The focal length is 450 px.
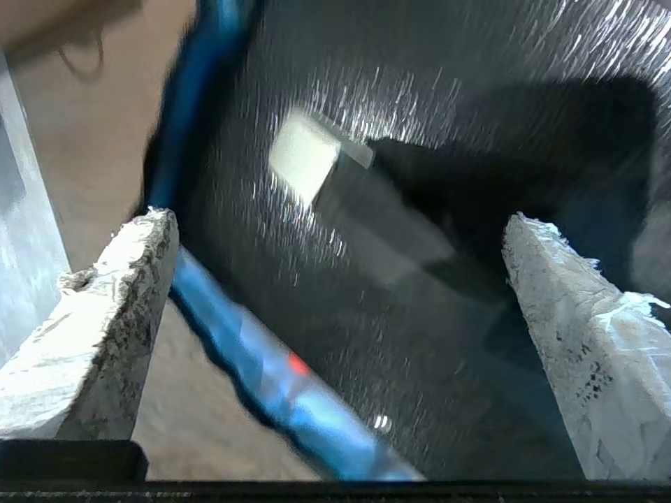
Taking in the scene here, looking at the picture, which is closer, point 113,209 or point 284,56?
point 284,56

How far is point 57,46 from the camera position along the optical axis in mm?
438

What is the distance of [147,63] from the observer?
392mm

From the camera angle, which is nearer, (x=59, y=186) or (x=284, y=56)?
(x=284, y=56)

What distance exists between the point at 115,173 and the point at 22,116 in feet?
0.56

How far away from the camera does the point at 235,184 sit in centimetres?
35.8

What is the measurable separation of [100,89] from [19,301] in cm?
40.9

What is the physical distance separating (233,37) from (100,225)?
0.29 m

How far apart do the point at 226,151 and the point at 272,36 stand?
3.72 inches

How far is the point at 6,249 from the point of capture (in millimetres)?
629

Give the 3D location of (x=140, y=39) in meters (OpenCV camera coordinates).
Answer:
(-0.173, -0.189, 0.388)

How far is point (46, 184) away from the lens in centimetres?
53.0

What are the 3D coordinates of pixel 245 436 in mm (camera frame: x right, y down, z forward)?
(-97, 198, 475)

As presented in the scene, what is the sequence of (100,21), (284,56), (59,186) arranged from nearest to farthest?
(284,56), (100,21), (59,186)

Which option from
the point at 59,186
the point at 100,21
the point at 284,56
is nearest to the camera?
the point at 284,56

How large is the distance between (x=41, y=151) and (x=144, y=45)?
0.23m

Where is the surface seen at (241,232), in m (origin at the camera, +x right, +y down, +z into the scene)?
(-0.074, -0.015, 0.351)

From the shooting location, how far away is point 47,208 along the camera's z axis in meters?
0.54

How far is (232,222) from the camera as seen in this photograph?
360 millimetres

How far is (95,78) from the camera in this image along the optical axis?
1.417 feet

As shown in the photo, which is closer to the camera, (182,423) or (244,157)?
(244,157)

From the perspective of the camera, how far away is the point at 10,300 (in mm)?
665

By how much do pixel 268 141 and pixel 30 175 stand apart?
40.5 centimetres
